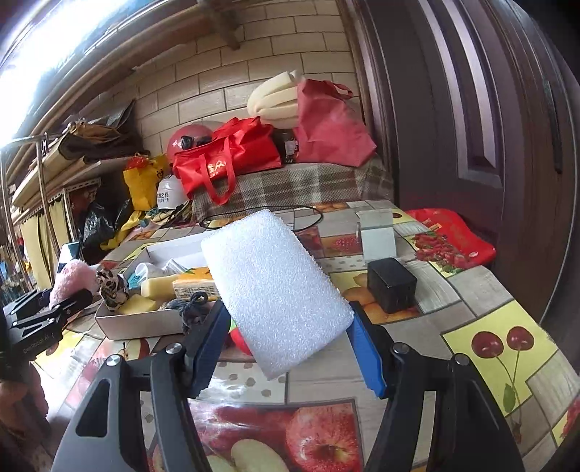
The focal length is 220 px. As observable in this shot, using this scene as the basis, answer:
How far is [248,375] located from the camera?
0.589 ft

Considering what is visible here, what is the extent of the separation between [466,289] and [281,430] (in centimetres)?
26.0

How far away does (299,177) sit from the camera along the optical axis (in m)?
0.726

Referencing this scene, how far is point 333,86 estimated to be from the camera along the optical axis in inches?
28.46

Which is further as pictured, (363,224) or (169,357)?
(363,224)

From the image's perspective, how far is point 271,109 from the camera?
72.5 cm

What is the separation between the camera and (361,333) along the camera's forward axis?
88mm

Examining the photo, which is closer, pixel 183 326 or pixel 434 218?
pixel 183 326

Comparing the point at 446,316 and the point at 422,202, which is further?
the point at 422,202

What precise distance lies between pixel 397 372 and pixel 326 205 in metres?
0.607

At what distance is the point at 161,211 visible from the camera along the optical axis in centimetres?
89.2

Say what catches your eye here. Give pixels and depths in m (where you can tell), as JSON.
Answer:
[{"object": "fruit-print tablecloth", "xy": [482, 363]}, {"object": "white foam block", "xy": [272, 287], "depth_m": 0.107}, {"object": "dark door", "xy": [471, 109]}, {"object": "black box", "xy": [392, 285], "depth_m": 0.217}, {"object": "patterned toy", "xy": [112, 287], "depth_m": 0.232}, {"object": "white stand", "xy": [377, 236], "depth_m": 0.334}]

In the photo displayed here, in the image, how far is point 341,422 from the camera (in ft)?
0.405

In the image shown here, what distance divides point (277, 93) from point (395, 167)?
19.77 inches

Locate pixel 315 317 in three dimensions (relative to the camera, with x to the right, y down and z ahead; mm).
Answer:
(13, 33, 100)

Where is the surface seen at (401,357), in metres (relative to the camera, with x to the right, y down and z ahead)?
(0.042, 0.040, 0.066)

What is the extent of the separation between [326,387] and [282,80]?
0.863 m

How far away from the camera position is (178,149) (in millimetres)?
808
